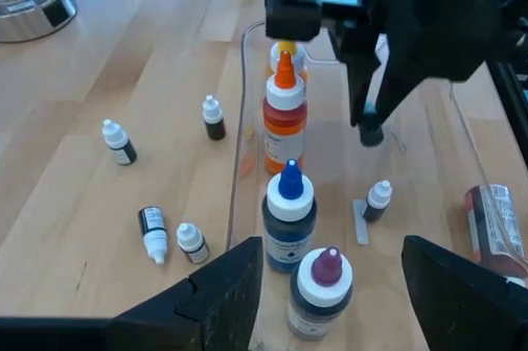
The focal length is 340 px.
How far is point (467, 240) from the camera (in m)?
0.29
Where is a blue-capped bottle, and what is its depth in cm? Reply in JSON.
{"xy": [288, 204], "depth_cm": 19.2}
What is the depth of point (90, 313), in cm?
24.8
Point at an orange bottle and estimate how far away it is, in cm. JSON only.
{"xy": [285, 108], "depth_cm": 24.9}
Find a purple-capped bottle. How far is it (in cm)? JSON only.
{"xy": [321, 282], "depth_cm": 16.5}
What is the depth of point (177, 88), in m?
0.38
